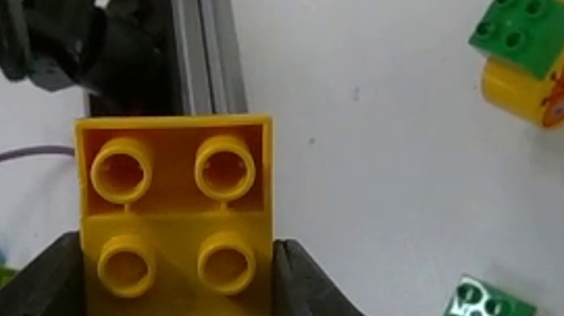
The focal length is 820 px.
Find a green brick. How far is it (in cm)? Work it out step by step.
Position in the image: (525, 28)
Endpoints: (488, 10), (563, 47)
Size in the image = sqrt((563 - 488)^2 + (47 - 10)^2) = 84 px
True size: about 3.5 cm
Distance = focal length * true size / size in the image = 820 * 3.5 / 84 = 34.2 cm
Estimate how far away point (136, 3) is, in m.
0.677
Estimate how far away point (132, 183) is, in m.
0.131
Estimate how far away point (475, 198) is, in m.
0.420
